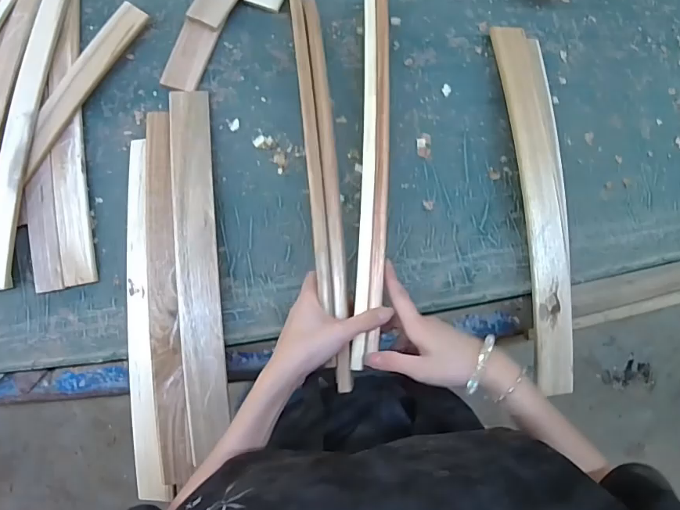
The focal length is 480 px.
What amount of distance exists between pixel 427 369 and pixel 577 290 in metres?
0.261

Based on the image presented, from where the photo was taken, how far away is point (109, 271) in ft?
1.727

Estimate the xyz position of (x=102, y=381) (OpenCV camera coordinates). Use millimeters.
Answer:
(-304, 162, 551)

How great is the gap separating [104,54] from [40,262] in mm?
270

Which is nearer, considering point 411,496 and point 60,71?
point 411,496

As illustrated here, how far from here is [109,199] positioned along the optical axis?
0.532m

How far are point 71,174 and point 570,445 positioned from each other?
1.960 feet

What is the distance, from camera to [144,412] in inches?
18.39

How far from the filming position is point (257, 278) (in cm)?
52.3

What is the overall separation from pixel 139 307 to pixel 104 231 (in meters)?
0.119

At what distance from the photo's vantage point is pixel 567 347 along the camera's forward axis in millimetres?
467

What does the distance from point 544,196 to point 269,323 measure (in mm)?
330

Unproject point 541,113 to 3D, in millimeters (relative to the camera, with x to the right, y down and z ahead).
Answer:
(233, -162, 500)

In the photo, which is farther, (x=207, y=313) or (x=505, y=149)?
(x=505, y=149)

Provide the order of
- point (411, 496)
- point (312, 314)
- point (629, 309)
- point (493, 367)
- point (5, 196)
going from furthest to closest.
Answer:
point (629, 309) > point (5, 196) > point (312, 314) > point (493, 367) > point (411, 496)

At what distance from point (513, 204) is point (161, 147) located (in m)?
0.406

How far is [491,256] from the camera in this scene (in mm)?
522

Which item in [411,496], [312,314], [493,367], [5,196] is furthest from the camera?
[5,196]

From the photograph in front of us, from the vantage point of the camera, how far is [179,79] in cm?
51.2

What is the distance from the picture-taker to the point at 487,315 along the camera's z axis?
1.847 feet

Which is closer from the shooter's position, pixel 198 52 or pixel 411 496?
pixel 411 496

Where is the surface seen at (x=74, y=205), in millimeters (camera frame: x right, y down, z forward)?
(-313, -63, 510)

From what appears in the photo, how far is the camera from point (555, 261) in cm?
48.0
